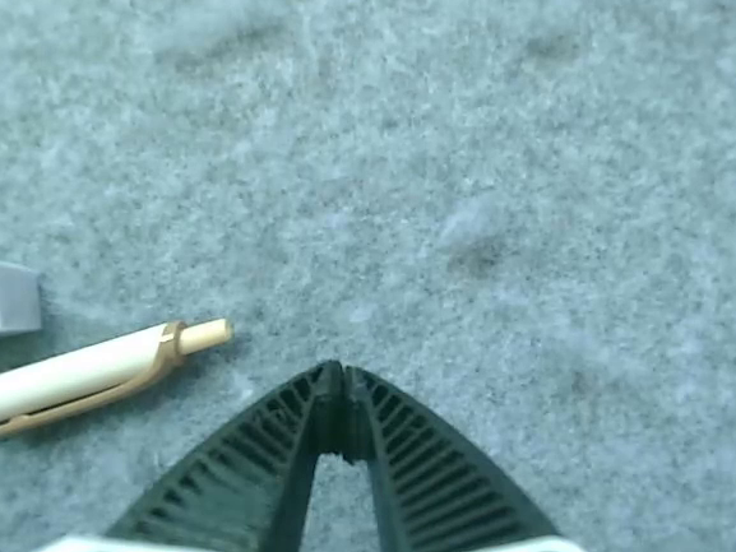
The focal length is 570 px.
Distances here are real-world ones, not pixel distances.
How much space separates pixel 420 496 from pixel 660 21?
13.1 cm

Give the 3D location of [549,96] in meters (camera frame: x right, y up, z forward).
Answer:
(0.045, 0.045, 0.143)

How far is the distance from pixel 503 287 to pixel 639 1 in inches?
3.24

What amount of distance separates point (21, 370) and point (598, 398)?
131 millimetres

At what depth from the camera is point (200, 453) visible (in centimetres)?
9.7

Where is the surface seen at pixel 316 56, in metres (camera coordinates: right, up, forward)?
(-0.013, 0.056, 0.148)

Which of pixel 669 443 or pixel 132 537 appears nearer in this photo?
pixel 132 537

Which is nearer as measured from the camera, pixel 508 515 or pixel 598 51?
pixel 508 515

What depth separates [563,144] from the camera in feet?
0.461

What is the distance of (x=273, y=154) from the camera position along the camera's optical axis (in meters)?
0.144

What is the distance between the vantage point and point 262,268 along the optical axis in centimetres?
14.0

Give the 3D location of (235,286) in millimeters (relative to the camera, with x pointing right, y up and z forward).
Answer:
(-32, -2, 139)

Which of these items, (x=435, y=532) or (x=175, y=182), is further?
(x=175, y=182)

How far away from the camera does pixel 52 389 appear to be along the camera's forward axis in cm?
12.9

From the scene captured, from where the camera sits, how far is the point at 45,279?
14.2 cm

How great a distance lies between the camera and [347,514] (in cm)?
13.0

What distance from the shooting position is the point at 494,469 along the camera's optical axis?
9.4cm

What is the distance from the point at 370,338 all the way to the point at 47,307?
7.8cm

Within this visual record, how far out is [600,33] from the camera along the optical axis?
0.145 metres

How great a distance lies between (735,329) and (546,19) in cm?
8.8
